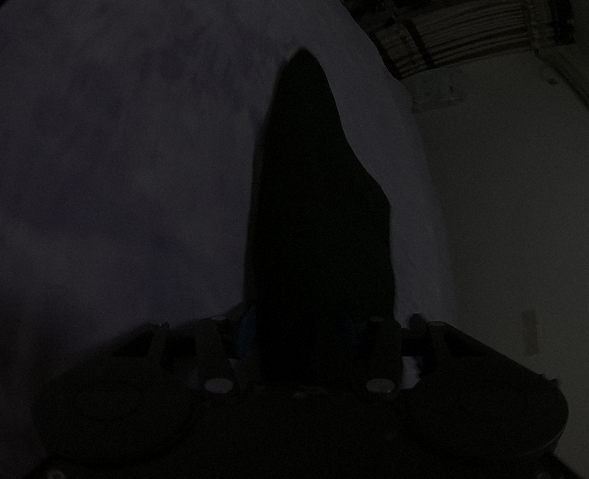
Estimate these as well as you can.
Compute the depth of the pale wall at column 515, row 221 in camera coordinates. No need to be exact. 1342 millimeters
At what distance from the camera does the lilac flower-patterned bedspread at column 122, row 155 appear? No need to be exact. 122 millimeters
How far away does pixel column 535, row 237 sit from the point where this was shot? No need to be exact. 1237 millimeters
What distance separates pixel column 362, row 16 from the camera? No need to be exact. 1874 millimeters
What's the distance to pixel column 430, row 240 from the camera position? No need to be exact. 722 millimeters
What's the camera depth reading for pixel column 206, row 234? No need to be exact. 156 millimeters
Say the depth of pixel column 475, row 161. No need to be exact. 1589 millimeters
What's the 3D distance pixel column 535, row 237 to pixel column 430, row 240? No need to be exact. 1194 millimeters
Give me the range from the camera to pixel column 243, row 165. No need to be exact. 198 millimeters
